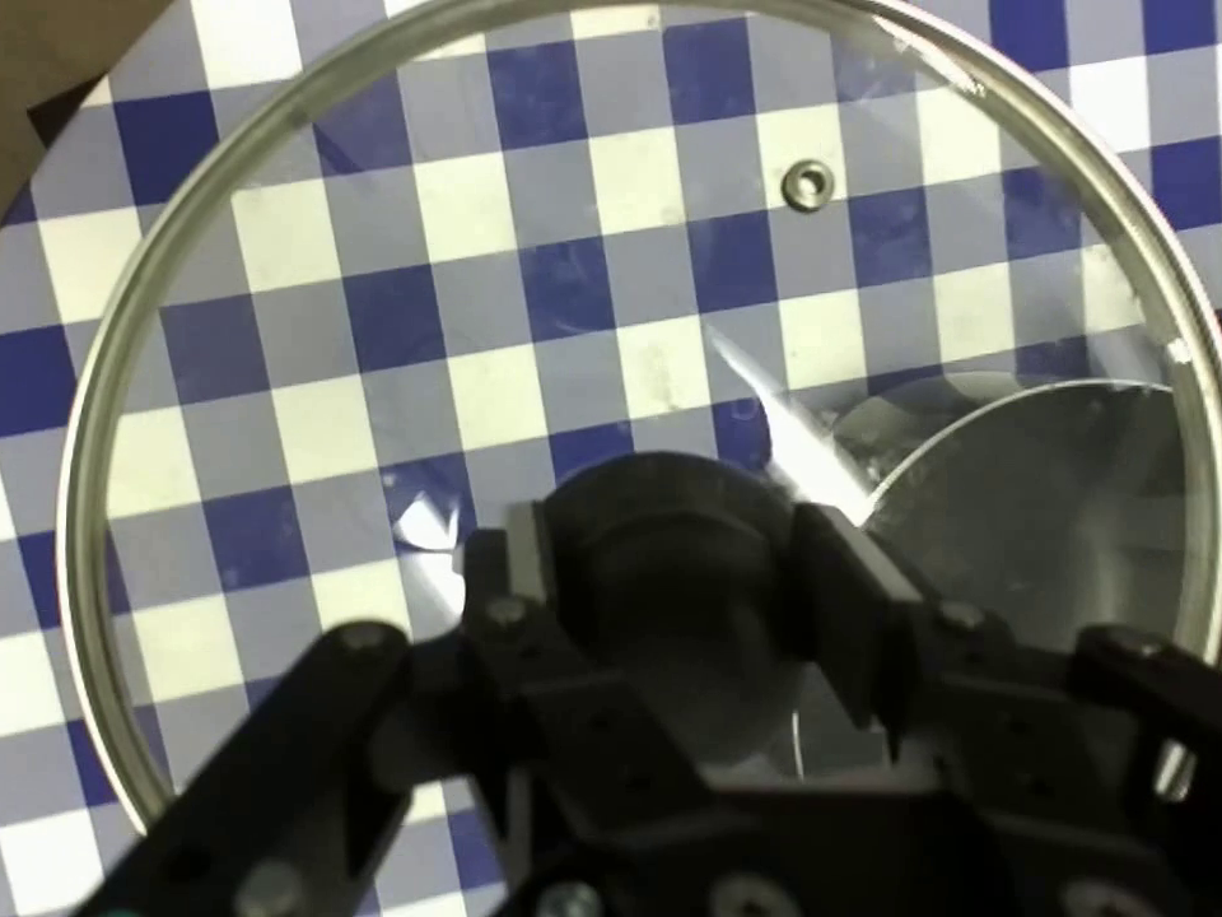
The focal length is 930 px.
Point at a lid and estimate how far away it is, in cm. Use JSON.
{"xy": [577, 237], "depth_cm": 43.2}
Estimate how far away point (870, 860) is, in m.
0.087
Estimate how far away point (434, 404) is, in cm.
43.4
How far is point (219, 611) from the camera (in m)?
0.436
